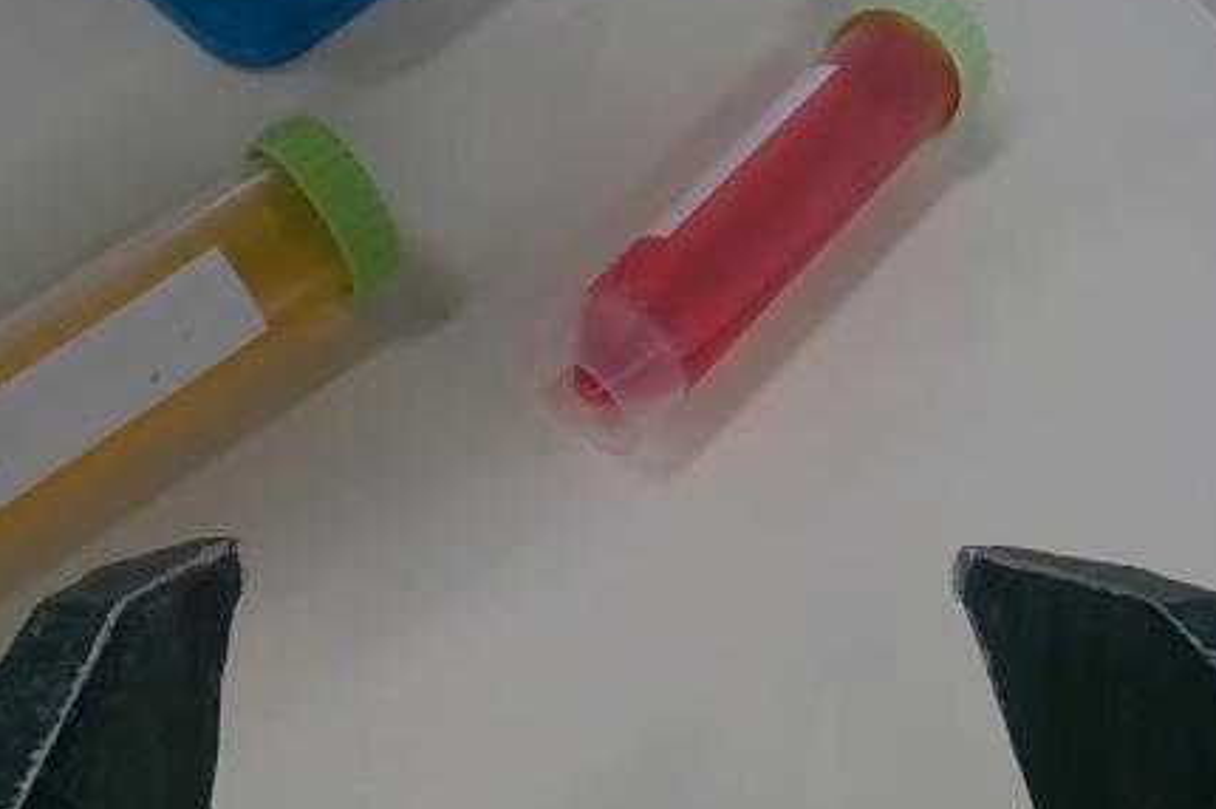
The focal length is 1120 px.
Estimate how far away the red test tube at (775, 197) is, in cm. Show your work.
True span: about 12.4 cm
Endpoints: (567, 411), (962, 7)
Apparent span = sqrt((962 - 567)^2 + (411 - 7)^2) = 565 px
Depth = focal length * true span / apparent span = 1120 * 12.4 / 565 = 24.6 cm
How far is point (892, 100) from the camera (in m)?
0.229
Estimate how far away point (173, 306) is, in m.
0.193
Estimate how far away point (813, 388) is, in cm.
23.6
